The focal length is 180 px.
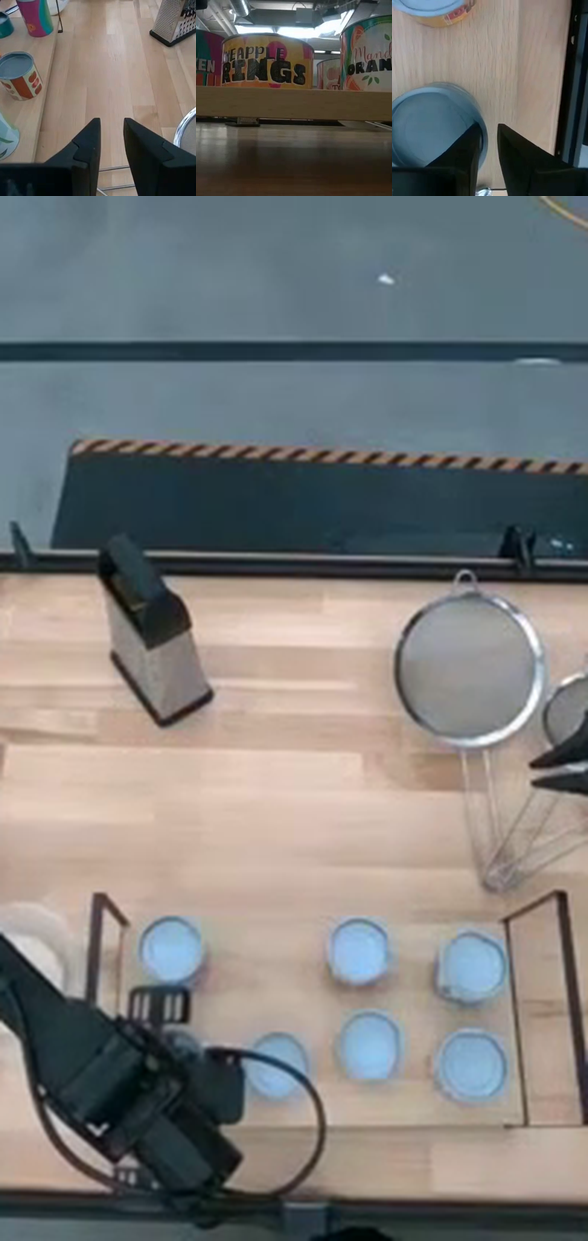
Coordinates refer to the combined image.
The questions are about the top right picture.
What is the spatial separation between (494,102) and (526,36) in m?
0.08

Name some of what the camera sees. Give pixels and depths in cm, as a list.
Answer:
- teal can [432,130]: 12.1 cm

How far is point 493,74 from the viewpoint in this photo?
13.1 cm

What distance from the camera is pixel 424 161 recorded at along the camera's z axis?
0.12m

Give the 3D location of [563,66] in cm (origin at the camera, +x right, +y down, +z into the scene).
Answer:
(7.4, -3.2, 18.9)

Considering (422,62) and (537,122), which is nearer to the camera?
(422,62)

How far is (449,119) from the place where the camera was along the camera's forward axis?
120mm

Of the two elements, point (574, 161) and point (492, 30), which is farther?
point (574, 161)

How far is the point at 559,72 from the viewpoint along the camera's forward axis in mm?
190

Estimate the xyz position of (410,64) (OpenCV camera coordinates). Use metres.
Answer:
(-0.057, -0.024, 0.120)

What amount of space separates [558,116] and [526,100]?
0.139 ft

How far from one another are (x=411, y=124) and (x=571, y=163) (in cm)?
18.3

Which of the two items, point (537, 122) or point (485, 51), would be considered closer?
point (485, 51)

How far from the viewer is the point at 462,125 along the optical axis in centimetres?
12.2

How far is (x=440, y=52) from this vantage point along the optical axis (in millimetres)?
122

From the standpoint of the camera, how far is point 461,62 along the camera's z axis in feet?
0.41

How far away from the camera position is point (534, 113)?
19.4cm

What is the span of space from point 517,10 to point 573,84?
0.10 m
